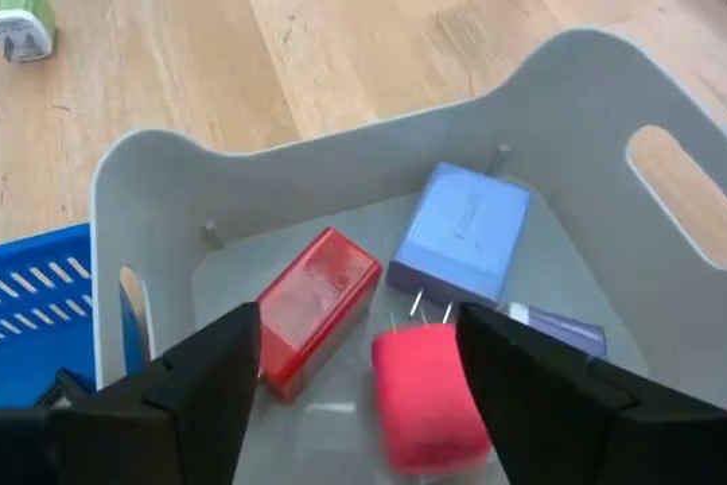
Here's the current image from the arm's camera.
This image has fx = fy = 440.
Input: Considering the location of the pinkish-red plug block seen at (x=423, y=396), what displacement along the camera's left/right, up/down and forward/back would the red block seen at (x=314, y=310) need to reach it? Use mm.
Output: 35 millimeters right, then 27 millimeters down, then 9 millimeters back
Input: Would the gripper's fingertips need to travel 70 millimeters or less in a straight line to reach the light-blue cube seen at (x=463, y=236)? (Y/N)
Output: N
